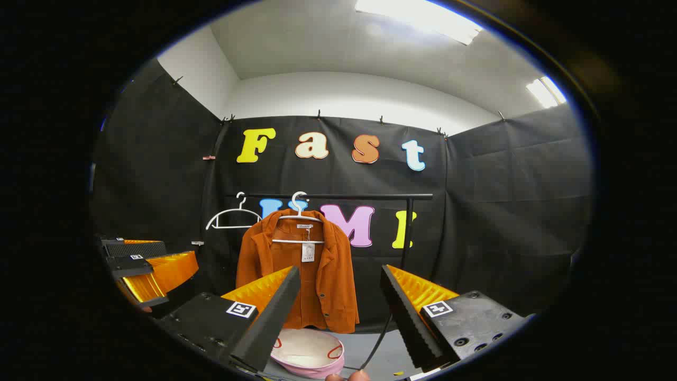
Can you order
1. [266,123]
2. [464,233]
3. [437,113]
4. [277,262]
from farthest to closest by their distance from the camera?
[437,113] > [266,123] > [464,233] > [277,262]

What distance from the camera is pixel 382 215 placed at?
108.4 centimetres

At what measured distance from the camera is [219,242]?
947 mm

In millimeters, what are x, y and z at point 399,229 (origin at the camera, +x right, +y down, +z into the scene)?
(400, 270, 1074)

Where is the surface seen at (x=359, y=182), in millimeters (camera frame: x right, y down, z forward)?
(131, -94, 1129)

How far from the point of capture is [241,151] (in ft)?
3.53

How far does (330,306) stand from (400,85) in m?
2.65

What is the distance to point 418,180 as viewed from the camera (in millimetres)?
1141

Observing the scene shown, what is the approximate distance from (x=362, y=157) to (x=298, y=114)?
0.68 meters

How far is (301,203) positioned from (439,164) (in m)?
1.09

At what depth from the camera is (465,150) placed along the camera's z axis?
1.01 m

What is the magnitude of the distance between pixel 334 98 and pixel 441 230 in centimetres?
176.4

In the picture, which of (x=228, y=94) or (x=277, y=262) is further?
(x=228, y=94)

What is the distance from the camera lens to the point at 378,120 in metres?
1.27

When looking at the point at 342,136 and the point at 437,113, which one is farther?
the point at 437,113

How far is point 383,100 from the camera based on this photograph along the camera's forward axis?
1635mm

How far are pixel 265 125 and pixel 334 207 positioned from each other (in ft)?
2.97

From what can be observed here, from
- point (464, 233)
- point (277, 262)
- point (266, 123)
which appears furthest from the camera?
point (266, 123)

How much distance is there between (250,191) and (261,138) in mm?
463

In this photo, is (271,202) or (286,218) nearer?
(286,218)

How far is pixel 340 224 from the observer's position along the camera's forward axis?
105.5 centimetres

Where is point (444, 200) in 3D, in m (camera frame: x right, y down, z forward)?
(0.789, 0.053, 1.111)

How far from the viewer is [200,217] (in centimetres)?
89.2
